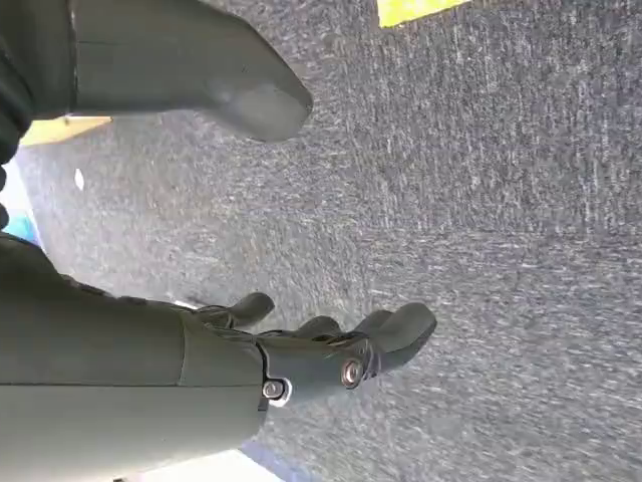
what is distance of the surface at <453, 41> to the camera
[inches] approx. 25.4 in
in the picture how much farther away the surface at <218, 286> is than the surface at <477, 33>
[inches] approx. 28.9 in
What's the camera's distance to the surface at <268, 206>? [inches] approx. 42.0 in
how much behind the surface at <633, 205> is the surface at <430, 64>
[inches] approx. 4.9 in
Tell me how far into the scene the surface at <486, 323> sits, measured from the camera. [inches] approx. 29.5 in
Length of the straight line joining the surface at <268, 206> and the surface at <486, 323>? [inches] approx. 22.4 in
